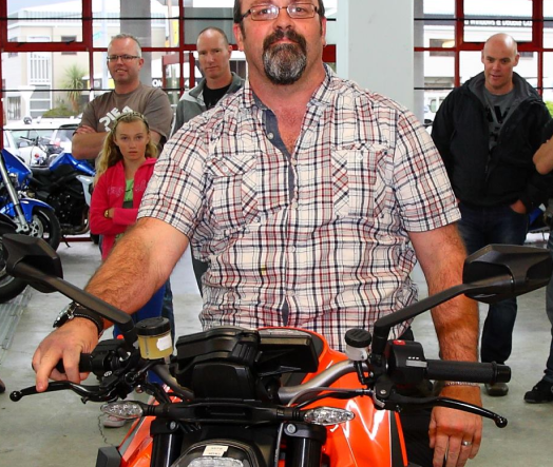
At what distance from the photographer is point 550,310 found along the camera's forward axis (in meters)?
5.05

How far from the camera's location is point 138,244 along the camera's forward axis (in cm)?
197

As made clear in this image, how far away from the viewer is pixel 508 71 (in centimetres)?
521

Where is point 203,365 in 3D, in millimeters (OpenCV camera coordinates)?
(-99, 177, 1312)

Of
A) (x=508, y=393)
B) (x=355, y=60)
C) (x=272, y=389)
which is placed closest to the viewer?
(x=272, y=389)

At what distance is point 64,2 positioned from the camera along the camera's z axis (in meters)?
13.6

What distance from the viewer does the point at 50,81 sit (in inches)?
522

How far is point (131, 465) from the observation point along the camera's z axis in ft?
4.69

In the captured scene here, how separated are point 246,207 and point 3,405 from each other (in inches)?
134

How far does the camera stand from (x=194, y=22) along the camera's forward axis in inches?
528

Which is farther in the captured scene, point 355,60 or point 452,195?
point 355,60

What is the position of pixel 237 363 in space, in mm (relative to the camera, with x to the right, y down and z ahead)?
(-52, 173, 1305)

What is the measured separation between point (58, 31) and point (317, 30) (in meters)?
11.9

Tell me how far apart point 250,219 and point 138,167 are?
2975 mm

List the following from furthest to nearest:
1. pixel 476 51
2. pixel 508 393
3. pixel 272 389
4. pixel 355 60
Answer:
pixel 476 51
pixel 355 60
pixel 508 393
pixel 272 389

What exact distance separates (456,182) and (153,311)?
180cm

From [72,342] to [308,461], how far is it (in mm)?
430

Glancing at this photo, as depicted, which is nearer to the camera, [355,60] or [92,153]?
[92,153]

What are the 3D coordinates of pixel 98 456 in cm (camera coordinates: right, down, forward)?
(-27, 34, 147)

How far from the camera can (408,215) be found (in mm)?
2055

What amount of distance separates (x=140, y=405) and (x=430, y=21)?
43.2 ft

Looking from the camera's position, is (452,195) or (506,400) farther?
(506,400)

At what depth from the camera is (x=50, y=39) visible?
13275mm
